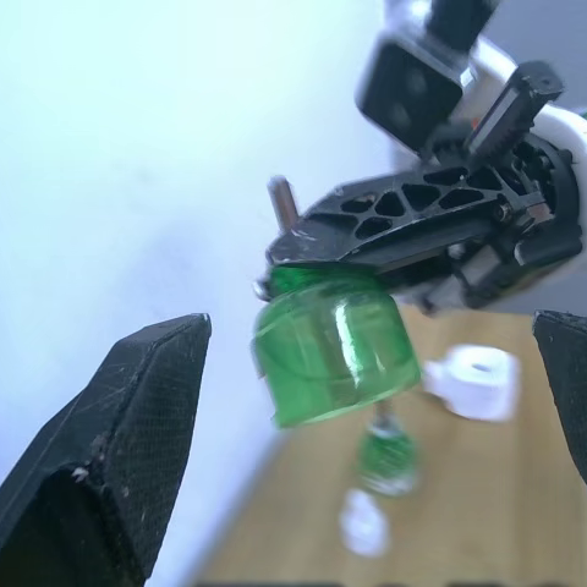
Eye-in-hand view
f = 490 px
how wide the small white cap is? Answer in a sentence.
The small white cap has a width of 35 mm.

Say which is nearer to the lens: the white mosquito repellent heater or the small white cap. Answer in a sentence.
Between the white mosquito repellent heater and the small white cap, the one more in the foreground is the small white cap.

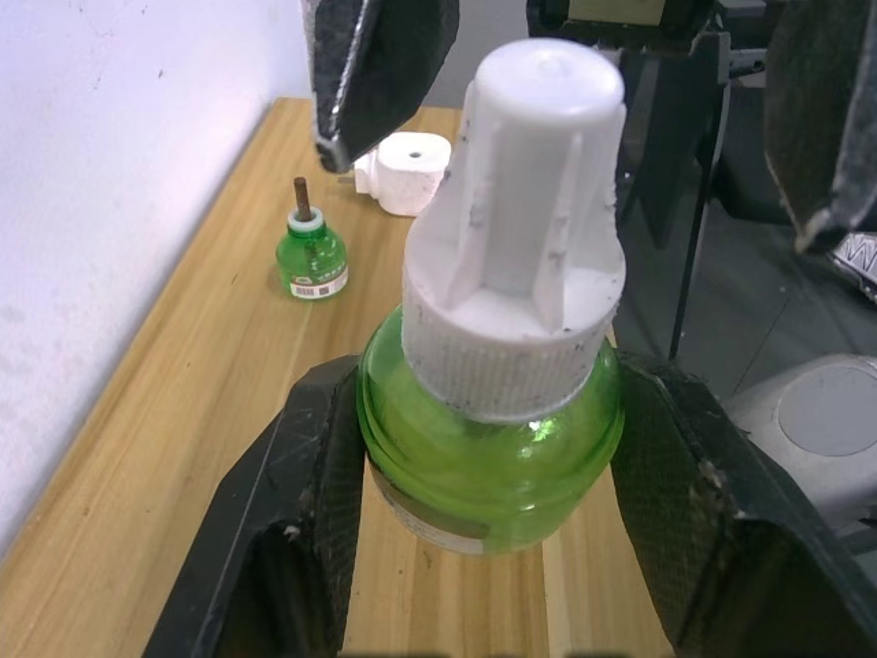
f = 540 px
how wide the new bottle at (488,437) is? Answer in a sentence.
The new bottle at (488,437) has a width of 25 mm.

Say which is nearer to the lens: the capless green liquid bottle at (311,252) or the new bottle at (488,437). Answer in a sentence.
Between the capless green liquid bottle at (311,252) and the new bottle at (488,437), the one more in the foreground is the new bottle.

